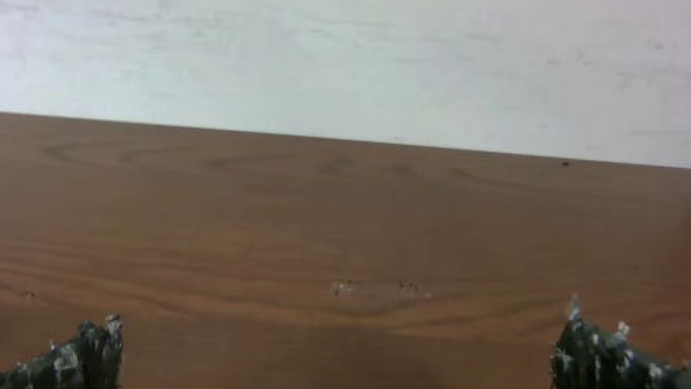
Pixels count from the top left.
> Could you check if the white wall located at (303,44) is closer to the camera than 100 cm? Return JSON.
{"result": true}
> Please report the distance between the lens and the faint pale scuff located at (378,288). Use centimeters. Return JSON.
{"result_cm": 36.3}
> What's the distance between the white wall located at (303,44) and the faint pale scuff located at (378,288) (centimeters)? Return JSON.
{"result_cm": 33.9}
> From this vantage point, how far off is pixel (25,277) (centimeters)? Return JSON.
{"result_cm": 32.8}
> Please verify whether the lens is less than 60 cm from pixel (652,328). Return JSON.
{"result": true}
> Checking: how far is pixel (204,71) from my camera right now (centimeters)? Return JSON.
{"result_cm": 57.0}
